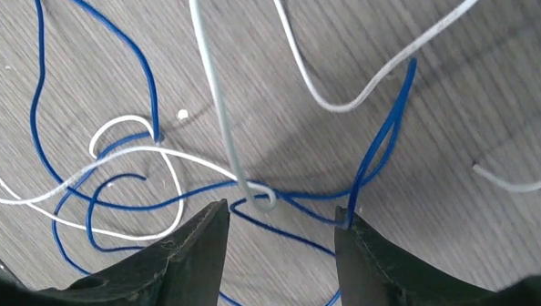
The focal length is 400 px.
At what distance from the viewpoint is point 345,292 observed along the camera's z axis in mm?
119

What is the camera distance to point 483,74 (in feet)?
0.396

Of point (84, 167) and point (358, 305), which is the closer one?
point (358, 305)

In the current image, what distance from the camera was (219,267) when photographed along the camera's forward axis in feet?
0.438

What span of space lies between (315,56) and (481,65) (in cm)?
5.3

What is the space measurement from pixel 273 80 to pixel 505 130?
81 millimetres

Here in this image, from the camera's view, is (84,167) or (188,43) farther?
(84,167)

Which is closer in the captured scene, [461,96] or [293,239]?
[461,96]

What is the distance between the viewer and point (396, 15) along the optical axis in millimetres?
123

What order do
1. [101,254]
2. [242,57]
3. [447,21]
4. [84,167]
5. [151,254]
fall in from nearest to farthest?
[151,254] < [447,21] < [242,57] < [84,167] < [101,254]

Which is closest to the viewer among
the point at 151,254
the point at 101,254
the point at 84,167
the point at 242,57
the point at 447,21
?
the point at 151,254

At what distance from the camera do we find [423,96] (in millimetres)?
129

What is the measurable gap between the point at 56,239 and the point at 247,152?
143 millimetres

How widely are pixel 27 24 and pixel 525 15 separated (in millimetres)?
189

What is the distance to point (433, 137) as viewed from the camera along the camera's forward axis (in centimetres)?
13.3

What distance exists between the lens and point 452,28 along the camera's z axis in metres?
0.119

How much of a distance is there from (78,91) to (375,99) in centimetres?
13.0

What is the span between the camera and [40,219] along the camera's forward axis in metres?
0.229

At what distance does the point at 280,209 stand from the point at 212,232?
5.2 cm

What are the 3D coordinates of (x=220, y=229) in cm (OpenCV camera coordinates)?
(-1.7, 2.6, 13.3)

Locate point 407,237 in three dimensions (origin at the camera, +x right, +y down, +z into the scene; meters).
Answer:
(0.054, 0.033, 0.152)

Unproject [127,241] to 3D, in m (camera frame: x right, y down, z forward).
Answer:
(-0.076, 0.047, 0.211)

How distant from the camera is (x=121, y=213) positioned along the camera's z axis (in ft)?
0.667
